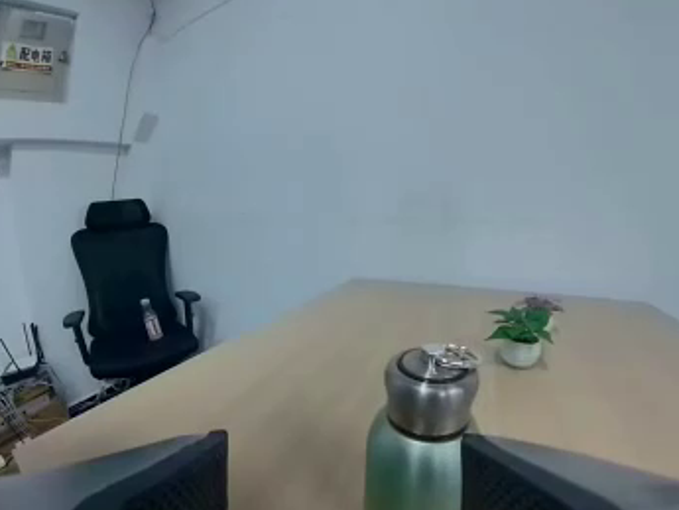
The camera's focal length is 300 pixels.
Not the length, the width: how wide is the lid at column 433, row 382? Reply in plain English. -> For the lid at column 433, row 382, the width is 4.8 cm.
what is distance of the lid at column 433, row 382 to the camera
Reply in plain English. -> From where the picture was taken, the lid at column 433, row 382 is about 15.0 cm away.
